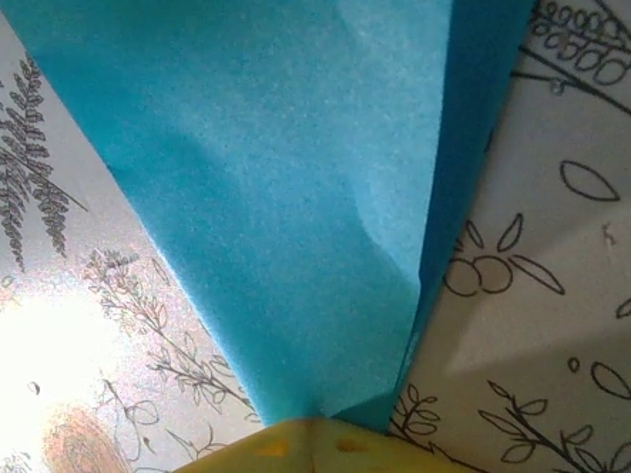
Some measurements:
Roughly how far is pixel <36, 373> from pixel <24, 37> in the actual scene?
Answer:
They're about 8.9 cm apart.
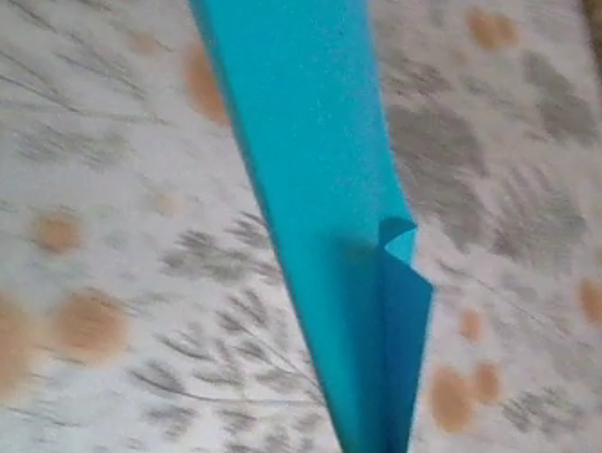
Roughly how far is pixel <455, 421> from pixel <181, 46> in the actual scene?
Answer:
They're about 25.7 cm apart.
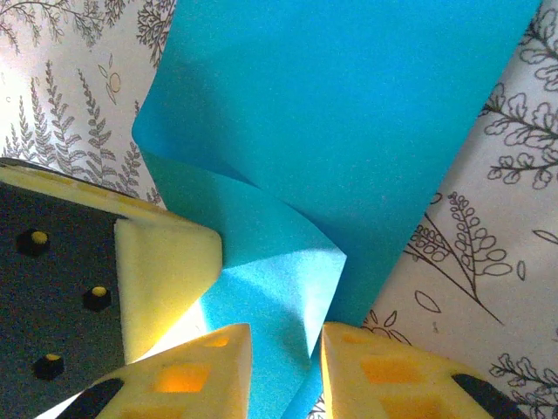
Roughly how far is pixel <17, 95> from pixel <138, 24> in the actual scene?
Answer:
They're about 11.3 cm apart.
